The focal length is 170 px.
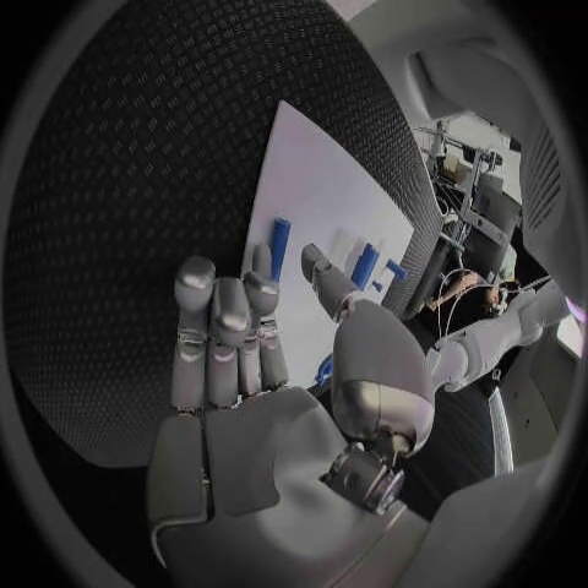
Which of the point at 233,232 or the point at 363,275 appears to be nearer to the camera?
the point at 233,232

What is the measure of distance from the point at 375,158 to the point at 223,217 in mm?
192

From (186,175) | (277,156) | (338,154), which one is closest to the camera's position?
(186,175)

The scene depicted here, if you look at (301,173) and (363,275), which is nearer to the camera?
(301,173)

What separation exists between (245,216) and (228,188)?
24 millimetres

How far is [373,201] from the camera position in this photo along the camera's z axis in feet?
0.645

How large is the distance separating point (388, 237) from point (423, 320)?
8.043ft

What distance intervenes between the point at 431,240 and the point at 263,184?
68.0 cm

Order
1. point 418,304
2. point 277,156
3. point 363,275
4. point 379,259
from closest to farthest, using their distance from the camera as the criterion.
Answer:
point 277,156 < point 363,275 < point 379,259 < point 418,304

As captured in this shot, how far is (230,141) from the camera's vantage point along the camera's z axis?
9.4 centimetres

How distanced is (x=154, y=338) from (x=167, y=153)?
13.3cm

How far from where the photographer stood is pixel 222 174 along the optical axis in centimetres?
10.3

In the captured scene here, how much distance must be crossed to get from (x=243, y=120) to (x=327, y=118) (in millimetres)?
79

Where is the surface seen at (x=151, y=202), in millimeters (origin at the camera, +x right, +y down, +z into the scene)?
(-97, -51, 83)

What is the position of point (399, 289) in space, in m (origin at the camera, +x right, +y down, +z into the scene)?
(0.358, -0.009, 0.466)

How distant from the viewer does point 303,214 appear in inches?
6.00

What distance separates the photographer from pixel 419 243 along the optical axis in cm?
40.0

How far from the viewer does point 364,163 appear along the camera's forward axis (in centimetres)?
16.4

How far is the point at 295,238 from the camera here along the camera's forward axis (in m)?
0.161

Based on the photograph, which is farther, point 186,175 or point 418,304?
point 418,304

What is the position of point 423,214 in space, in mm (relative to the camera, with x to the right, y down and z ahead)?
(351, -165, 331)

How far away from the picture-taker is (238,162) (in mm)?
105

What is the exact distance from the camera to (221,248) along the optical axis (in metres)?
0.130
